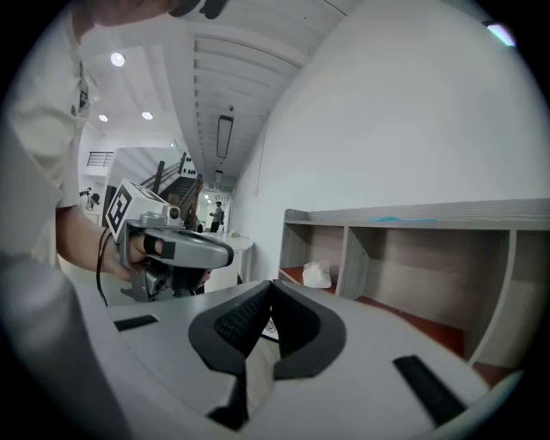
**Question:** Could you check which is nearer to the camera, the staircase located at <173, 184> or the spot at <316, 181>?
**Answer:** spot at <316, 181>

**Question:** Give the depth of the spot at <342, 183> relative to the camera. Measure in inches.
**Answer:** 17.9

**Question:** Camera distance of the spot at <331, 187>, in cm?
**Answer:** 50.7

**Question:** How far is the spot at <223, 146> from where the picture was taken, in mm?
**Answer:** 1945

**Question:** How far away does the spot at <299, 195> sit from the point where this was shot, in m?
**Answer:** 0.715

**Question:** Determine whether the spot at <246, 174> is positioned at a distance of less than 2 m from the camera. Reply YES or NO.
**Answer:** NO

